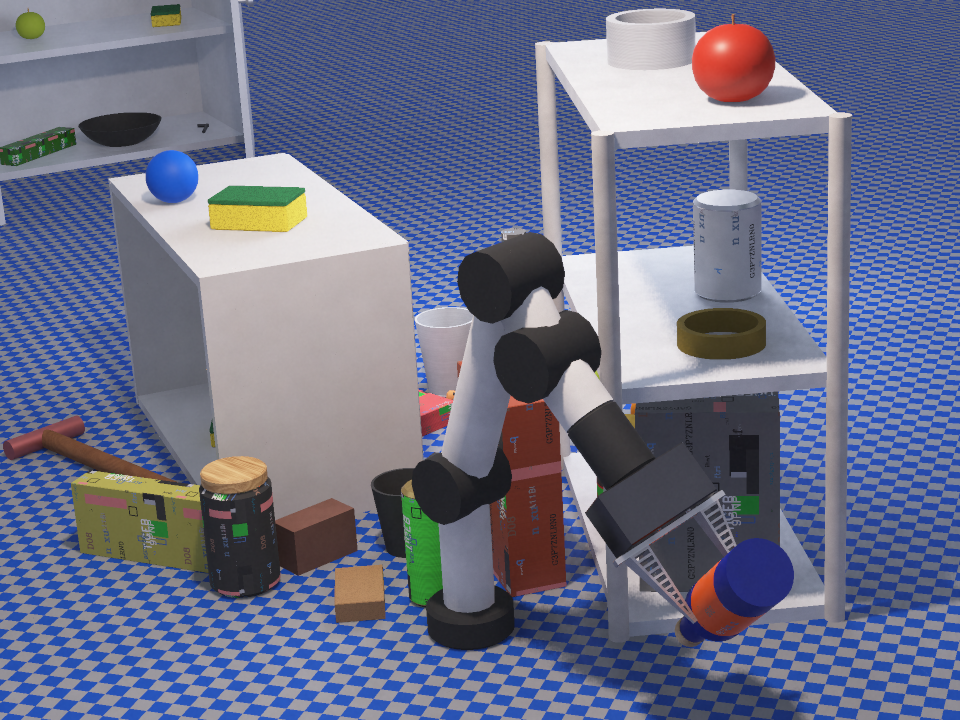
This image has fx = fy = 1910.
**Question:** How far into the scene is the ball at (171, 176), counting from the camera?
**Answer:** About 238 cm

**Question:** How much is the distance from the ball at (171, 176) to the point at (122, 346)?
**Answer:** About 57 cm

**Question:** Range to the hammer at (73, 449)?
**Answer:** About 247 cm

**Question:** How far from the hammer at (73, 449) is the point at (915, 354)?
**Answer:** About 116 cm

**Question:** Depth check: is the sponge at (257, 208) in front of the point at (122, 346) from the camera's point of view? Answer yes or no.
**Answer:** Yes

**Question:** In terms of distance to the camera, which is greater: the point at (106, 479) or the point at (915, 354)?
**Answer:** The point at (915, 354)

